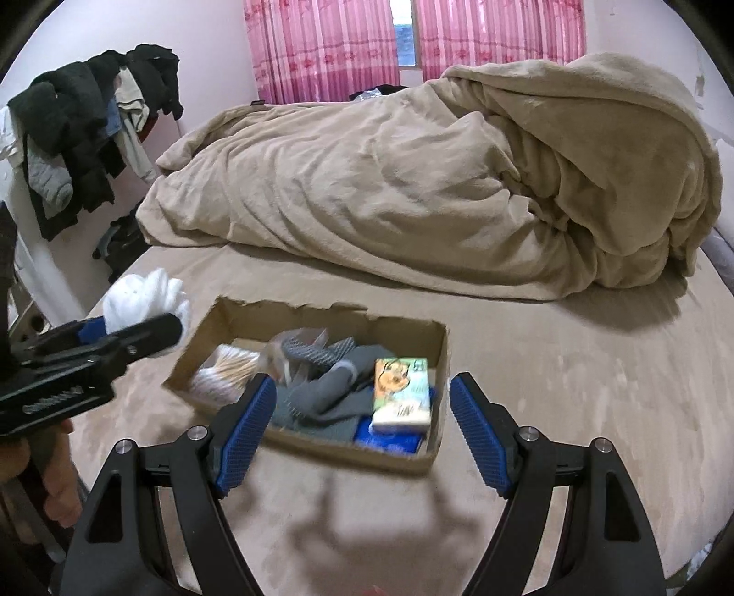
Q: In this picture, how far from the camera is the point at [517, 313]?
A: 33.5 centimeters
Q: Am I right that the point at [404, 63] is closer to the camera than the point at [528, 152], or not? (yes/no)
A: No
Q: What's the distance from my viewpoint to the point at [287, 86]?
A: 202.7 centimeters
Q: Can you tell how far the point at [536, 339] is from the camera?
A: 30.1 centimeters
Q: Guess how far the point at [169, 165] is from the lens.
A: 50.7 centimeters
